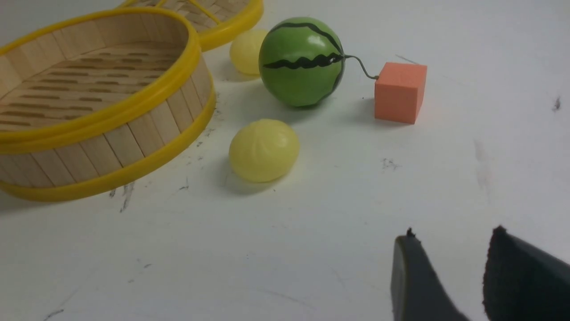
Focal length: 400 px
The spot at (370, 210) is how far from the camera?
around 27.9 centimeters
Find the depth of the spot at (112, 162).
around 32.1 centimeters
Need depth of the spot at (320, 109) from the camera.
around 37.0 centimeters
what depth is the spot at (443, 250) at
around 24.8 centimeters
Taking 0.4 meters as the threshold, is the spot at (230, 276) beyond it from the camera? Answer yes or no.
no
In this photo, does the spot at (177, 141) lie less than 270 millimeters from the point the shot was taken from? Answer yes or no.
no
